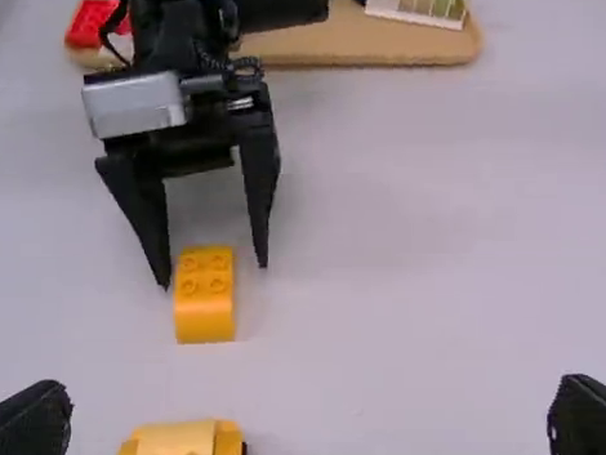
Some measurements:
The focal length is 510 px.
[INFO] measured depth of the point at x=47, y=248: 32.3 cm.
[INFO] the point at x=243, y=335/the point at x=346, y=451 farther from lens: The point at x=243, y=335.
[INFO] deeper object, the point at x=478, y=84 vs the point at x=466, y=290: The point at x=478, y=84.
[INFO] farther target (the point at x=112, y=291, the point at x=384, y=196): The point at x=384, y=196.
